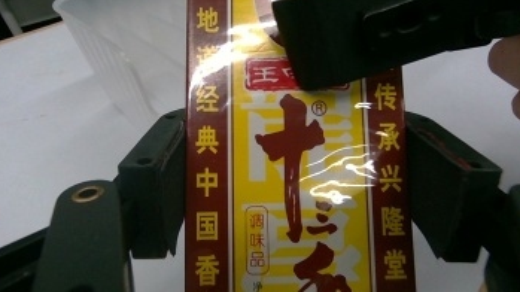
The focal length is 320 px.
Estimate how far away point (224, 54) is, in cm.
8.2
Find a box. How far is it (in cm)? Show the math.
Pixel: (298, 227)
Edge pixels: (188, 113), (403, 113)
Span in pixels = 403 − 188 = 215 px
Actual span ≈ 5.4 cm
Depth = focal length × actual span / span in pixels = 320 × 5.4 / 215 = 8.0 cm
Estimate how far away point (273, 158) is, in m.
0.080
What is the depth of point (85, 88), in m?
0.310
